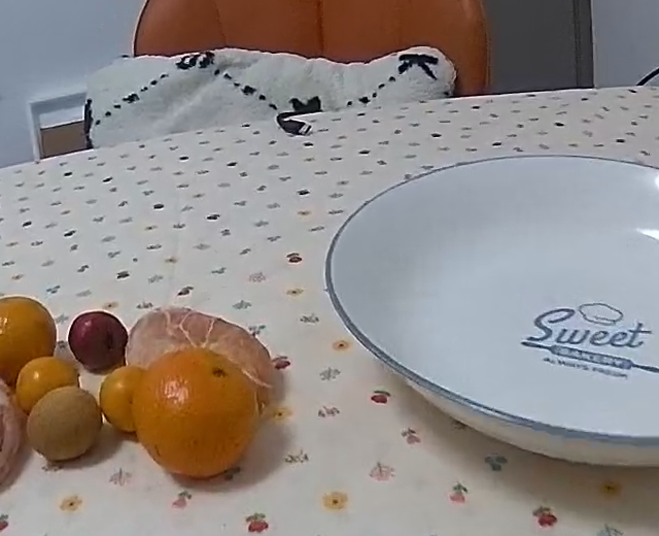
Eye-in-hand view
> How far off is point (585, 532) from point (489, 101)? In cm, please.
43.4 cm.
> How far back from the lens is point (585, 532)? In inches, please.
8.4 in.
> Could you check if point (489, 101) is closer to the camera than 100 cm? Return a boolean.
True
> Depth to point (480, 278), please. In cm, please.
33.0 cm.
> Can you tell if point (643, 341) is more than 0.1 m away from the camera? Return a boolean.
True
